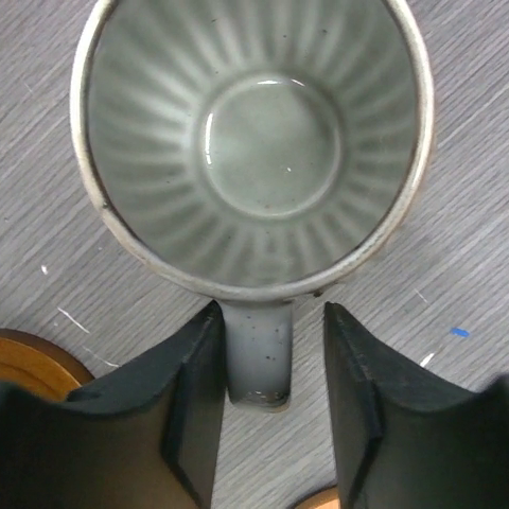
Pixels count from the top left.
Check whether the width of the handle at (256, 322) is under 0.04 m. -> yes
Please determine how far apart the ribbed silver-grey mug at (253, 101) and the handle at (256, 322) are. Answer in metres. -> 0.082 m
Which has the lower depth value, the handle at (256, 322) or the ribbed silver-grey mug at (253, 101)? -> the handle
